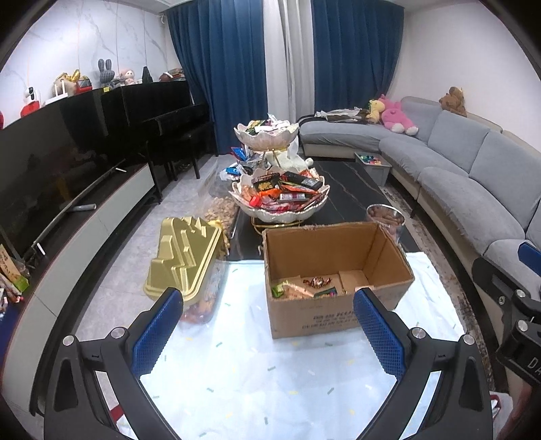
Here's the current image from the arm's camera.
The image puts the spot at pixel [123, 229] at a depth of 1.2m.
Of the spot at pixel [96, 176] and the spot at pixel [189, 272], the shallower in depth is the spot at pixel [189, 272].
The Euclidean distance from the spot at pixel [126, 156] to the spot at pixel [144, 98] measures 0.6m.
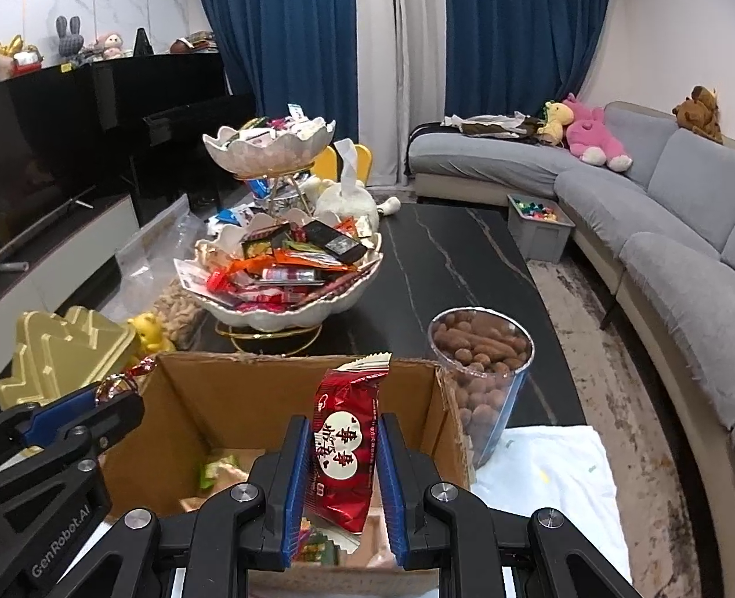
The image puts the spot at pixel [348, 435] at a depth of 0.1m.
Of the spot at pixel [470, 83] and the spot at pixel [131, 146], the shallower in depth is the spot at pixel [131, 146].
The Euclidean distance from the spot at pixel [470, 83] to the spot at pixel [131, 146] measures 2.1m.
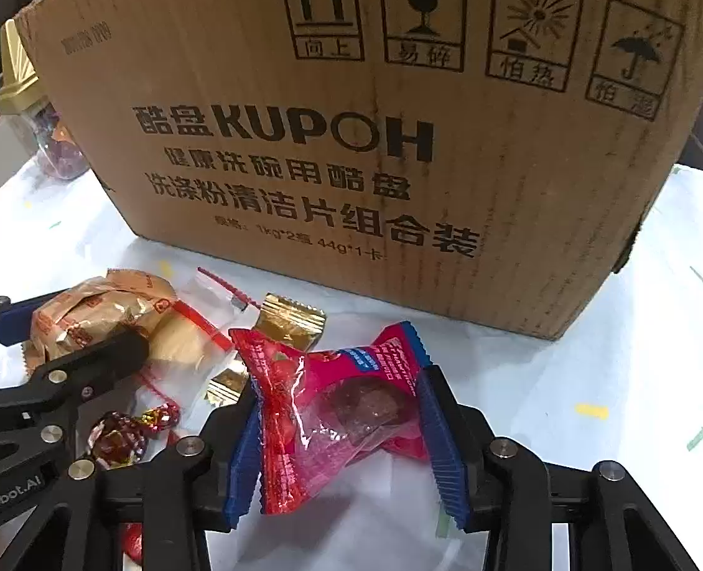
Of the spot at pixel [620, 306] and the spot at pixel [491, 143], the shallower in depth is the spot at pixel [491, 143].
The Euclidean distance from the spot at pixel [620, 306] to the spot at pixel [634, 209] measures 0.1m.
